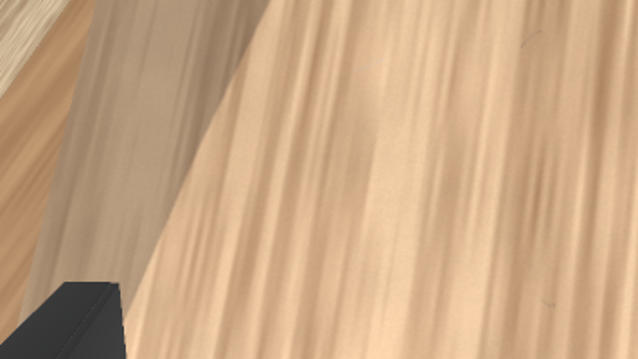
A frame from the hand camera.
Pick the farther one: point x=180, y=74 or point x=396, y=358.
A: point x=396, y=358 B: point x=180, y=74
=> B
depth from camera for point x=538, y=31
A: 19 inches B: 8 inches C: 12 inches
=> B
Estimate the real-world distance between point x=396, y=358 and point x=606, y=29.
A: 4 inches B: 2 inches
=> A
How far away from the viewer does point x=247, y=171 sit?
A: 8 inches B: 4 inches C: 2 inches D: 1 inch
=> A
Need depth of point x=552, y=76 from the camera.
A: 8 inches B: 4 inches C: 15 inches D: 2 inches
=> A
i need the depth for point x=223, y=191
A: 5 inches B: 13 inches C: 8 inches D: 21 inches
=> C
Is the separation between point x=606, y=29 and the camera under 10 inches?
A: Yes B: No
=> A
